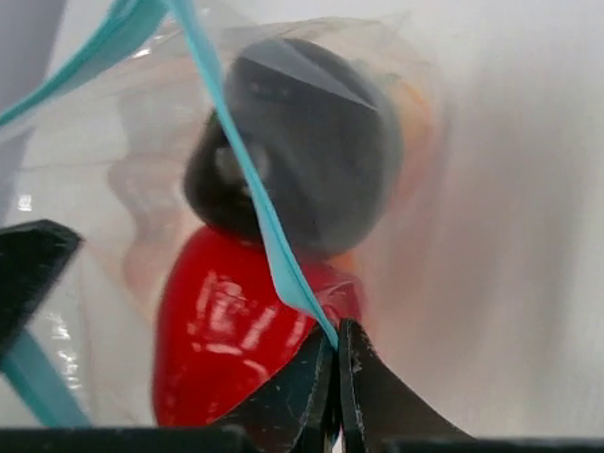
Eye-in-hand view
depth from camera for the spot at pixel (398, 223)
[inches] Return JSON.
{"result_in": 11.7}
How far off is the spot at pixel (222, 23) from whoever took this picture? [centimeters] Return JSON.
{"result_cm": 42.9}
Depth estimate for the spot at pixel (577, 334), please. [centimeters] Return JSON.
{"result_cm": 22.5}
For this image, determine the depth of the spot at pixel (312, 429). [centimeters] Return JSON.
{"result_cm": 7.5}
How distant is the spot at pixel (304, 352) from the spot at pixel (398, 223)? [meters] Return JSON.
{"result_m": 0.193}
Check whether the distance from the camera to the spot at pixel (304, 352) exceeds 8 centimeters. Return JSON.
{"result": true}
